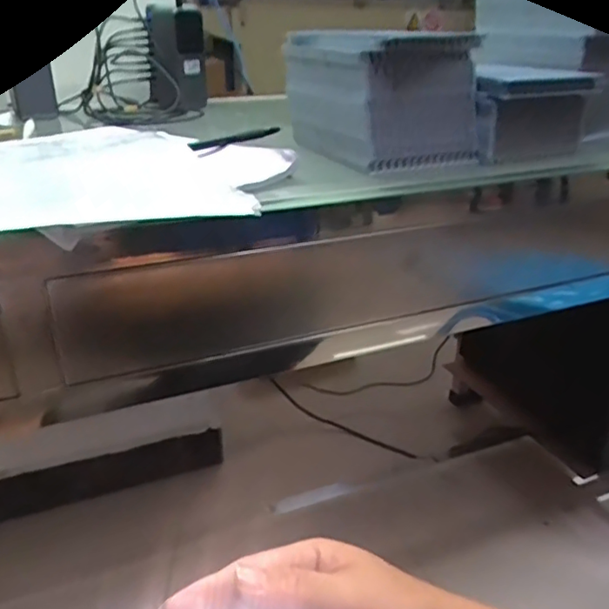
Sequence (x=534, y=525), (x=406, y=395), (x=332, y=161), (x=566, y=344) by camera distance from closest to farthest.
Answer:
(x=332, y=161), (x=566, y=344), (x=534, y=525), (x=406, y=395)

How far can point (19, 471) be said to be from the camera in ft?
3.634

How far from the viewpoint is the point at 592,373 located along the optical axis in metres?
1.031

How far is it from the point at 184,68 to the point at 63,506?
0.851 meters

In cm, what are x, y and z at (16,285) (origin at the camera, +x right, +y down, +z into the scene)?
(-19.1, -1.2, 39.9)

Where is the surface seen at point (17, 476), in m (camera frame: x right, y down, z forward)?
(-0.530, 0.318, 1.110)

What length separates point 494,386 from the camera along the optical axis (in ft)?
4.187

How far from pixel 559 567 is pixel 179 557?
731 mm

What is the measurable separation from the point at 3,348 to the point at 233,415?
33.34 inches

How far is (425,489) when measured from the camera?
1202 millimetres

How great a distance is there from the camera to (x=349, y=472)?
4.296 ft

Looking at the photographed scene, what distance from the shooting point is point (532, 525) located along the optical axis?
1.130 meters

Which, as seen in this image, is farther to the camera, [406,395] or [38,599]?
[406,395]

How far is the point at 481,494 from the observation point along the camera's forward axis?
3.819 ft

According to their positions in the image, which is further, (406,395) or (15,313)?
(406,395)

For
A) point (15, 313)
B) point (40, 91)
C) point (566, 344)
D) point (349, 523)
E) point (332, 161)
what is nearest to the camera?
point (15, 313)

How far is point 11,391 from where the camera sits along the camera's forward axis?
42.1 centimetres

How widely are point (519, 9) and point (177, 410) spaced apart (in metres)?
0.888

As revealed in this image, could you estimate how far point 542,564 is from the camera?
111.7 cm

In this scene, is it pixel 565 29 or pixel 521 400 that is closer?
pixel 565 29

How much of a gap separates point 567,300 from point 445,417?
77.5 cm

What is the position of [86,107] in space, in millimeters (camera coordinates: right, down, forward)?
(-281, -254, 775)

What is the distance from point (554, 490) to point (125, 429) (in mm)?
817
